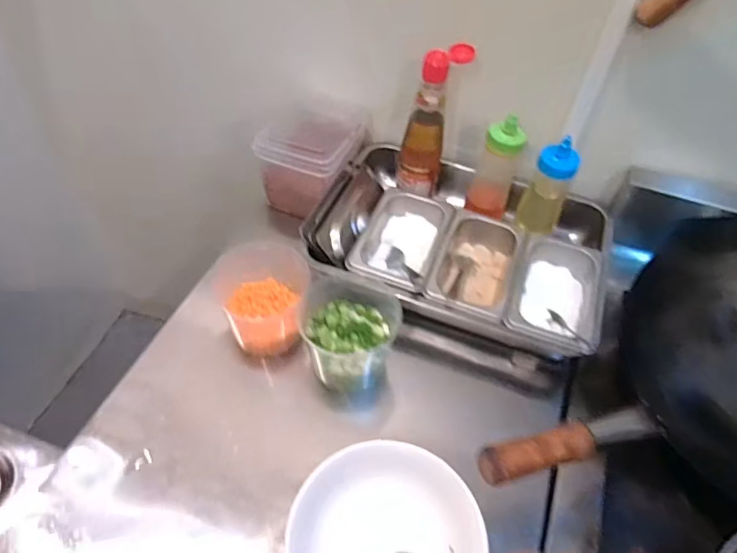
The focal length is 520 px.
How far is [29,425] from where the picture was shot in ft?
4.375

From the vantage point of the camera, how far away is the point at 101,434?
57.6 cm

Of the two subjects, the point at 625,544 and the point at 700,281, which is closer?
the point at 625,544

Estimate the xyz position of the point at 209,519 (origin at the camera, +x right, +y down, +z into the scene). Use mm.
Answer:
(-163, 250, 538)

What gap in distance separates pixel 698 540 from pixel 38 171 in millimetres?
1414

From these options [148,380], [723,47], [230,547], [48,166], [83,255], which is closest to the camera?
[230,547]

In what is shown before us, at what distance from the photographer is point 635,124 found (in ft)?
2.391

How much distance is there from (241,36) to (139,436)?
99.1cm

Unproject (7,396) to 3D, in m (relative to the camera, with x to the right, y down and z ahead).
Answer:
(-0.886, 0.294, 1.286)

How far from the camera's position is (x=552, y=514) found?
552 mm

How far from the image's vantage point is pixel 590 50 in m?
0.651

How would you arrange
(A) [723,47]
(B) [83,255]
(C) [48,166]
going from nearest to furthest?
(A) [723,47], (C) [48,166], (B) [83,255]

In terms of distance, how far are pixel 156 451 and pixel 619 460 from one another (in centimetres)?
51.5

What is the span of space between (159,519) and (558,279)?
0.571 metres

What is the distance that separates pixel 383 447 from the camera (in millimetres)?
514

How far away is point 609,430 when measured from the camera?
0.533 m

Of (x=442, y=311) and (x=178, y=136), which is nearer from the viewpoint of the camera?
(x=442, y=311)

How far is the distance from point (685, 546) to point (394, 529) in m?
0.312

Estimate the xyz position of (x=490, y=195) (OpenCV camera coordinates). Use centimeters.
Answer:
(18.4, -12.2, 79.1)

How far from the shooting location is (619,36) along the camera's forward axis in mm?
626

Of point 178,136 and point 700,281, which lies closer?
point 700,281

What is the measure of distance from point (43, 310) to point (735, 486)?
1.470 metres

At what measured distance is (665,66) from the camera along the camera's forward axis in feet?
2.185
